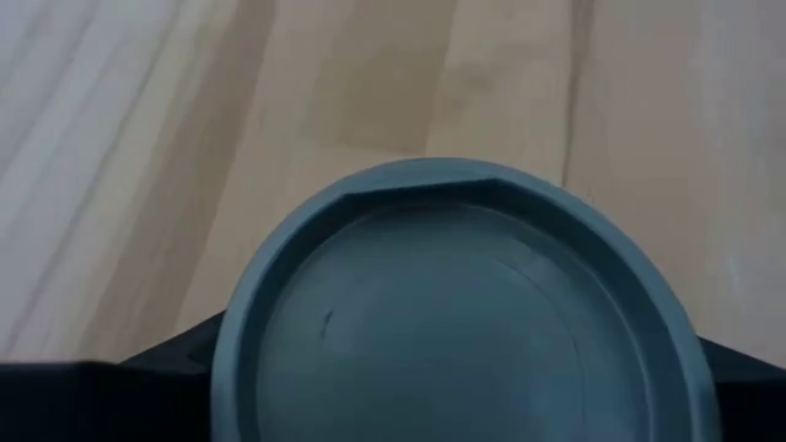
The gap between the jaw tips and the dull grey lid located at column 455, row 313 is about 3.9cm.
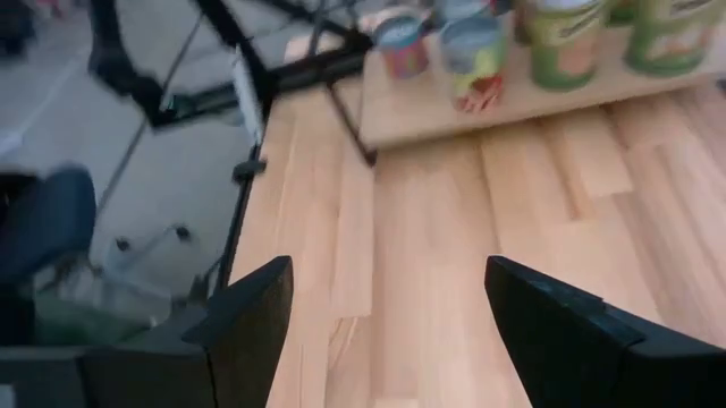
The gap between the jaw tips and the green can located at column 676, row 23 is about 39.4cm.
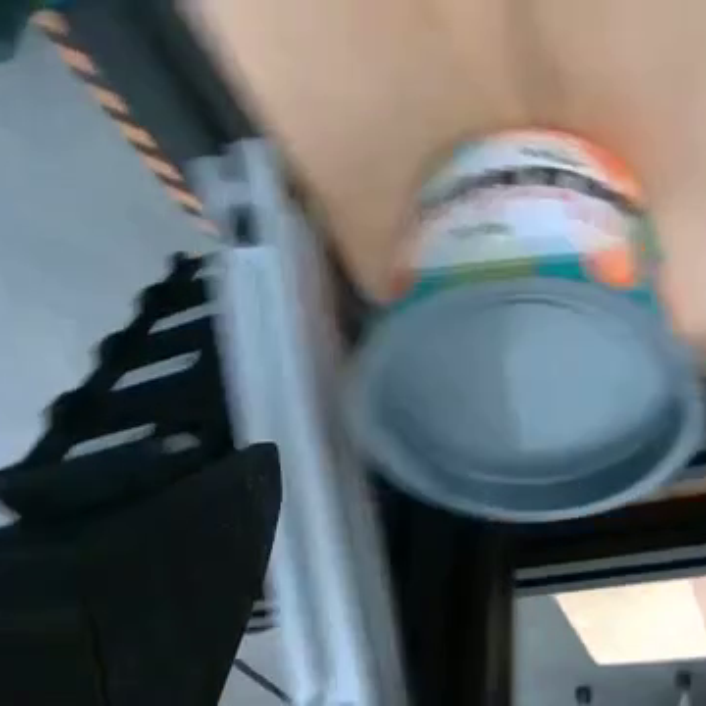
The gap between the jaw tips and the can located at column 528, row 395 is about 2.0cm.
